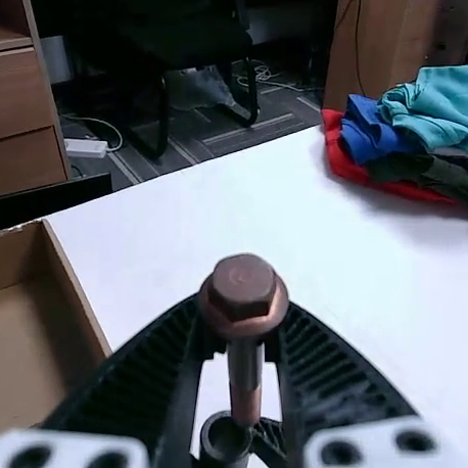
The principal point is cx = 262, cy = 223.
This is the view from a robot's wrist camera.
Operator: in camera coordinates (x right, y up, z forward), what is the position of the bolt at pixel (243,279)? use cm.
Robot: -0.5, -1.5, 11.8
